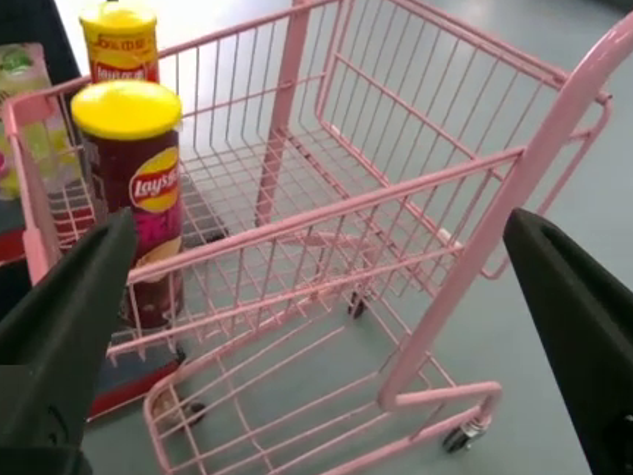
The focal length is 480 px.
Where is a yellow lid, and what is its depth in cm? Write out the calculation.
Location: (125, 109)
Edges: (72, 109), (180, 109)
Size in pixels = 180 - 72 = 108 px
Real size ~ 6.4 cm
Distance = focal length * real size / size in pixels = 480 * 6.4 / 108 = 28.4 cm
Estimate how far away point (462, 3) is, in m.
2.658
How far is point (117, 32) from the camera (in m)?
0.419
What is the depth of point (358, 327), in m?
1.110
